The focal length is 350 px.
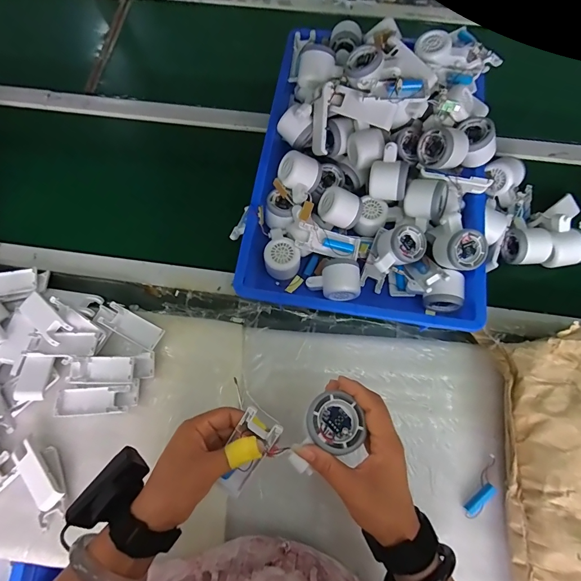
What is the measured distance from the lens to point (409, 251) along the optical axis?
1.740 feet

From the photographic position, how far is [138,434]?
1.641 feet

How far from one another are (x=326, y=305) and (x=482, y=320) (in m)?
0.218

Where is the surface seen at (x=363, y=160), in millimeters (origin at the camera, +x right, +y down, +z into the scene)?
(116, -206, 552)

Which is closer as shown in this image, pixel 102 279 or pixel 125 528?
pixel 125 528

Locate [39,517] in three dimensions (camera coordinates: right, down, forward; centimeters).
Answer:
(-34.2, 30.8, 47.6)

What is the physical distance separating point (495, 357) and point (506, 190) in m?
0.291

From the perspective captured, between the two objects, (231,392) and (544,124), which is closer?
(231,392)

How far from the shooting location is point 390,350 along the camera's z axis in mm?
548

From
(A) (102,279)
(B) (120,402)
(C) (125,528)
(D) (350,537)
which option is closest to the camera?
(C) (125,528)

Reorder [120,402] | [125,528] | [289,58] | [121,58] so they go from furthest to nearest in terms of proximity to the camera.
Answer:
[121,58] > [289,58] > [120,402] > [125,528]

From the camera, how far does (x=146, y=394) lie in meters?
0.524

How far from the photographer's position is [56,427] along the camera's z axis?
1.716 feet

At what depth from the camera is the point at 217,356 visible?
547mm

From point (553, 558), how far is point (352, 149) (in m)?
0.602

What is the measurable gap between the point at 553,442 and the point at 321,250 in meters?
0.394

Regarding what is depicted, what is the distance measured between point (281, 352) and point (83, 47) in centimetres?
100.7

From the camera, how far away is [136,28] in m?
0.804

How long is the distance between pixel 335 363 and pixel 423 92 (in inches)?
16.87

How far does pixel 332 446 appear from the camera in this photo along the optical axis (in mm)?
321

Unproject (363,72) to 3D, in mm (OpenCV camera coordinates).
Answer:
(112, -331, 531)

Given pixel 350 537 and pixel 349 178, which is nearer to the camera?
pixel 350 537

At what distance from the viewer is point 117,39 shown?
78.5 cm
